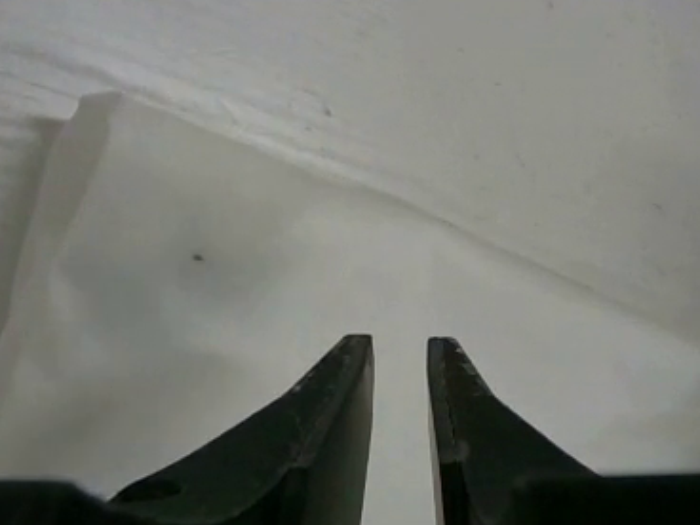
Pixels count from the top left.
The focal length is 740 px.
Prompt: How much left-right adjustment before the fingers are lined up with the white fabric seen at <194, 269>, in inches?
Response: 2.0 in left, roughly.

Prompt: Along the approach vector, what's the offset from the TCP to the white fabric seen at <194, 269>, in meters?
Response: About 0.036 m along the axis.

